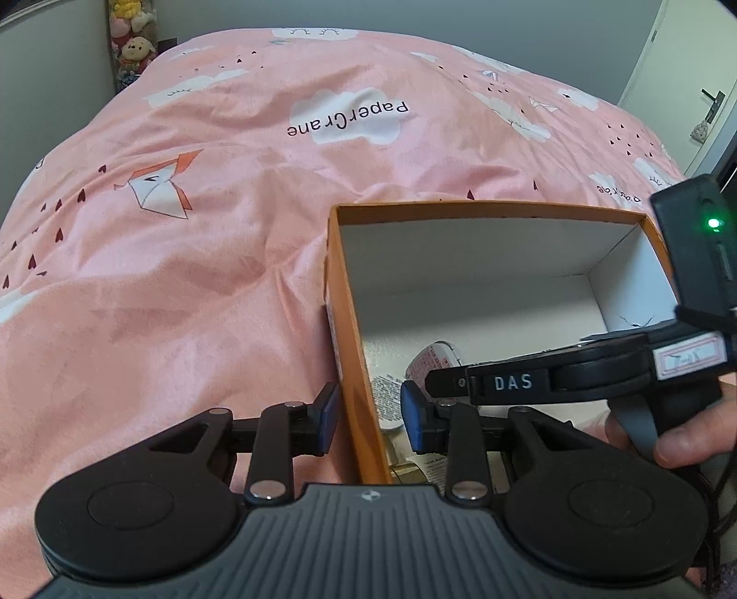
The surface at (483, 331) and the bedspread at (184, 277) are 246 millimetres apart.
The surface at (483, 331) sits 291 millimetres from the camera.
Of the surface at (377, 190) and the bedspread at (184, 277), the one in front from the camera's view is the bedspread at (184, 277).
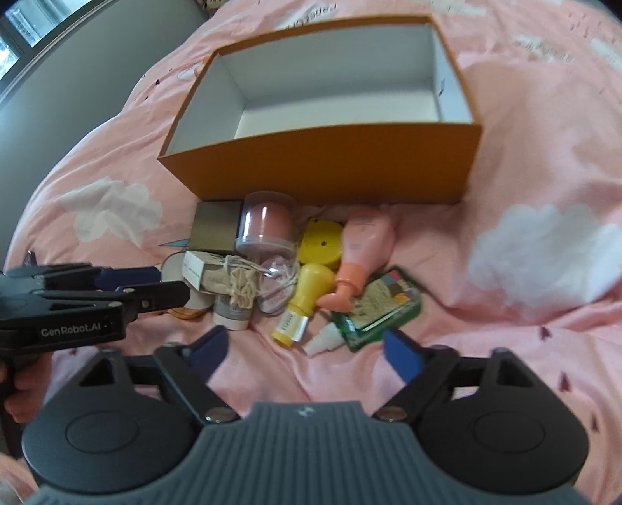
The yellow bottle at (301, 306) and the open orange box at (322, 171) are 125 millimetres apart.
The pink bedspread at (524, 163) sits 193 millimetres from the camera.
